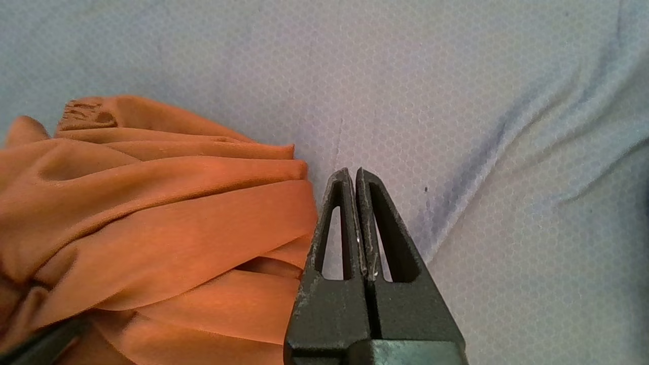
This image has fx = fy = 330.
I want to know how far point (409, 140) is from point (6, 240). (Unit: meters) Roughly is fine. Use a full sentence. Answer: From point (409, 140) to point (6, 240) it is 0.25 metres.
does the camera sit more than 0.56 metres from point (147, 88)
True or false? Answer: False
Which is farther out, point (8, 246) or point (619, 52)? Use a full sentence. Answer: For point (8, 246) versus point (619, 52), the deeper object is point (619, 52).
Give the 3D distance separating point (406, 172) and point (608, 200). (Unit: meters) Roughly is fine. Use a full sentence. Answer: Point (608, 200) lies at a distance from point (406, 172) of about 0.15 metres.
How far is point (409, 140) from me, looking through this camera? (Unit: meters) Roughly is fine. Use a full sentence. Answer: The distance from the camera to point (409, 140) is 0.26 metres.
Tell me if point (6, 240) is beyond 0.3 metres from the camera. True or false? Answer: False
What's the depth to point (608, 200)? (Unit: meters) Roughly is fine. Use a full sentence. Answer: Point (608, 200) appears at a camera distance of 0.24 metres.
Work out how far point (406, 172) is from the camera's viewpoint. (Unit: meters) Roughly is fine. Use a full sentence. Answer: The distance between the lens and point (406, 172) is 0.25 metres.
